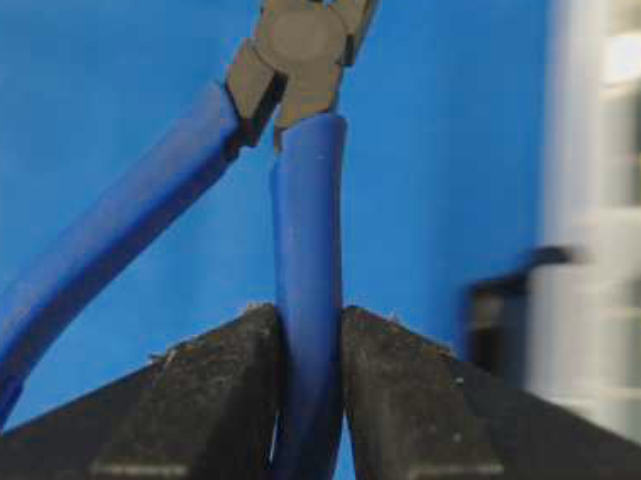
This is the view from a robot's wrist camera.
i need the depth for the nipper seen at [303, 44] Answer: approximately 14.3 cm
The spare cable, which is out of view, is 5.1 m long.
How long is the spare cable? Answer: The spare cable is 5.1 m long.
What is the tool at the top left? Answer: Pliers or cutters
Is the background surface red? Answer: No, the background surface is blue.
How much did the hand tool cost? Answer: I can't tell its price from the photo.
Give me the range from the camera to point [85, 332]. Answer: approximately 33.4 cm
